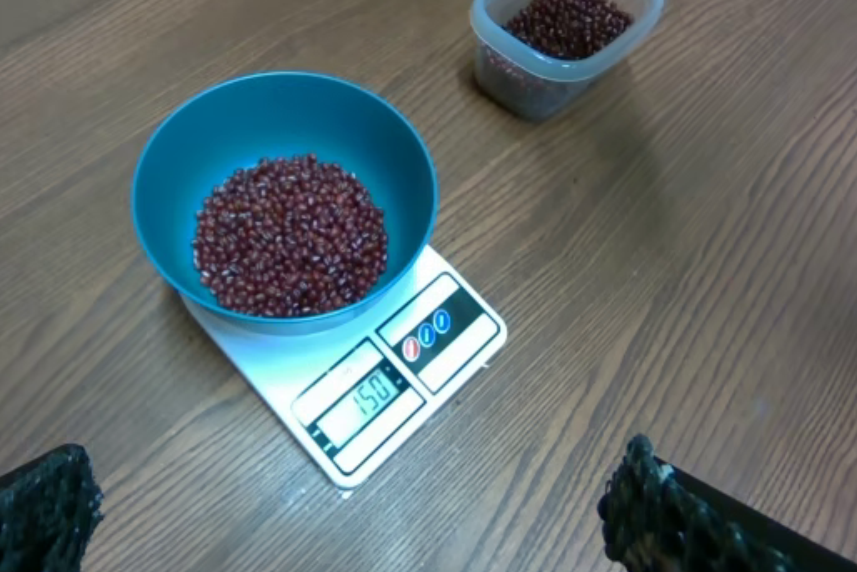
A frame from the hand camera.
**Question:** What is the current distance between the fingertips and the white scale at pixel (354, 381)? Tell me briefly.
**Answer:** I estimate 9.6in.

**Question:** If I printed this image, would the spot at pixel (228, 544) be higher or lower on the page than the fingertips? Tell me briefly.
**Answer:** In the image, the spot at pixel (228, 544) appears lower than the fingertips.

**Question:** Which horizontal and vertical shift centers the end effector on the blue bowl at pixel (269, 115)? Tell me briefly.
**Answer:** Shift it 2.4in to the left and 0.6in up.

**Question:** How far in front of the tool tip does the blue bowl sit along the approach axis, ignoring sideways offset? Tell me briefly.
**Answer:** 11.6in.

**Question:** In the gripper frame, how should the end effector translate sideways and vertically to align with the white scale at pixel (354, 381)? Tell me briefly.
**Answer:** Shift 0.2in to the left and 5.1in down.

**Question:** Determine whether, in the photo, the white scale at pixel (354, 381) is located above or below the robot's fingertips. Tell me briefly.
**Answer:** In the photo, the white scale at pixel (354, 381) is above the robot's fingertips.

